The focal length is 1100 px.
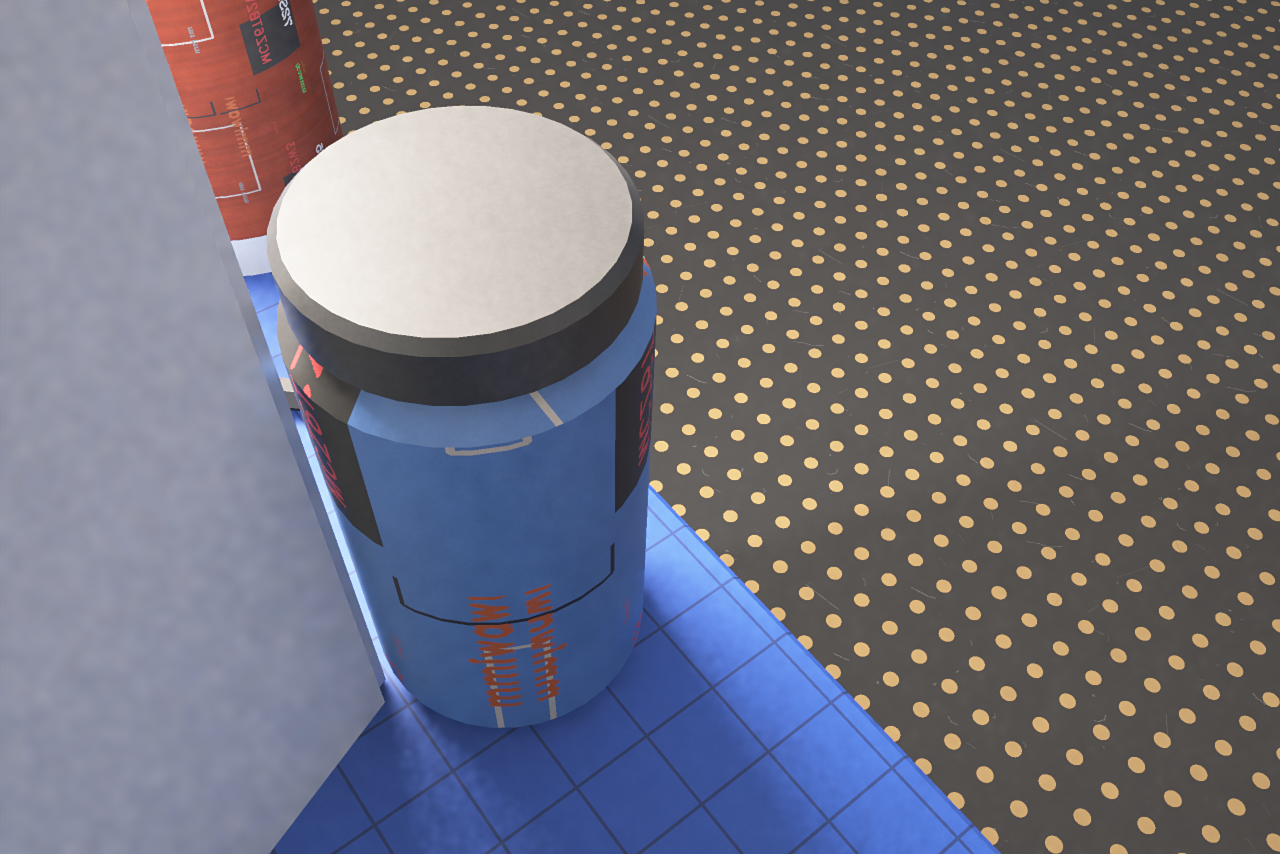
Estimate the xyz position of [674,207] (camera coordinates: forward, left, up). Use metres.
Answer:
(1.637, -0.052, 0.328)

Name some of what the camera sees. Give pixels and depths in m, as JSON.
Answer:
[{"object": "jar", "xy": [478, 397], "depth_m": 0.167}]

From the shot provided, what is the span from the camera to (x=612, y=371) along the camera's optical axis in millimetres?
180

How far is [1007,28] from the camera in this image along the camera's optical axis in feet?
6.449

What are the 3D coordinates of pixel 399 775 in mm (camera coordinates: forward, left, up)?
(252, 55, -80)

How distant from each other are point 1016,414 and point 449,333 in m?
1.338

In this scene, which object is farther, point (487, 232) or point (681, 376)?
point (681, 376)

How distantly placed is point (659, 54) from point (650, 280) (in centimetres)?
180.4

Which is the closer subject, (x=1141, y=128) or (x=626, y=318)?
(x=626, y=318)

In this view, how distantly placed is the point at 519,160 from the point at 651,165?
5.107 ft

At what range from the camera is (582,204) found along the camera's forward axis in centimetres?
17.8

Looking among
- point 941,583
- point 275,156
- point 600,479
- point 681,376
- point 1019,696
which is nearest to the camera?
point 600,479

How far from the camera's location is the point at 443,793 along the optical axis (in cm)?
25.0

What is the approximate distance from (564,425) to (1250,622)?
49.82 inches

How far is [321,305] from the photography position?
16.2cm

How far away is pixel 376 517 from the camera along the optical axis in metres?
0.194

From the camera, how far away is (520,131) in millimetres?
190

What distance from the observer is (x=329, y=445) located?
185mm
